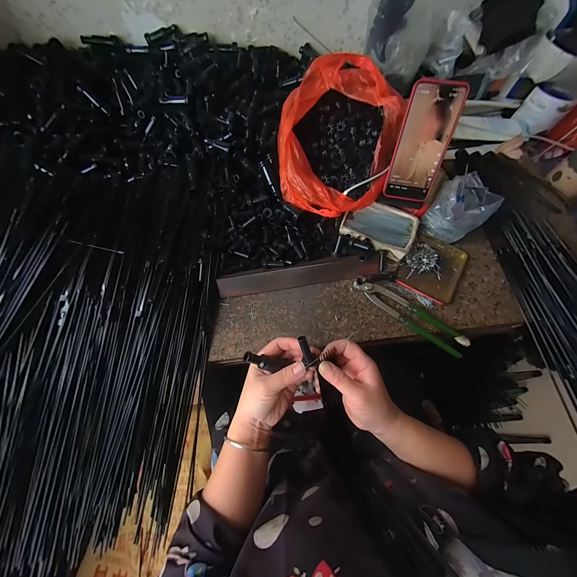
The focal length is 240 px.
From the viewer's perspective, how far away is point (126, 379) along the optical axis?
0.355 meters

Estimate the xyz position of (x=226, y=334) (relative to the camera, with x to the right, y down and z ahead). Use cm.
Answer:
(-10.5, 7.7, 41.0)

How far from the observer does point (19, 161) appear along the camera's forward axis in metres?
0.395

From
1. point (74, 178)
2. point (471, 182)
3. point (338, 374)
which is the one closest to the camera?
point (338, 374)

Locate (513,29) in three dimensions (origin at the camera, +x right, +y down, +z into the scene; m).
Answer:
(0.427, -0.491, 0.465)

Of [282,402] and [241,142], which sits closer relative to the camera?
[282,402]

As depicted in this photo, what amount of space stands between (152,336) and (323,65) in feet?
1.728

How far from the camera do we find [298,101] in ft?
1.410

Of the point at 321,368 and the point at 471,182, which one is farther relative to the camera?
the point at 471,182

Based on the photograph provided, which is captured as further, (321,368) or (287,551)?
(321,368)

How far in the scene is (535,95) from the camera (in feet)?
1.791

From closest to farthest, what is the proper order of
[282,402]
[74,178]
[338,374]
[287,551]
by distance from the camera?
[287,551]
[338,374]
[282,402]
[74,178]

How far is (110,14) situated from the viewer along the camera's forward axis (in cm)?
48.7

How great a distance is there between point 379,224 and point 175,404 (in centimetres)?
46.1

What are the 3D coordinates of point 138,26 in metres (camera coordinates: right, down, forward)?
(-0.308, -0.539, 0.504)

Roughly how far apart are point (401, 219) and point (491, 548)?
430 millimetres

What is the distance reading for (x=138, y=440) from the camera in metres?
0.331

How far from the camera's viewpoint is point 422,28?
0.466 m

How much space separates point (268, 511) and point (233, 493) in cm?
4.3

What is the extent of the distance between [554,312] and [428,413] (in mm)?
279

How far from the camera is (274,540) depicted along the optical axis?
0.220m

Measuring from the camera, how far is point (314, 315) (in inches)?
16.57

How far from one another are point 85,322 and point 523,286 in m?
0.716
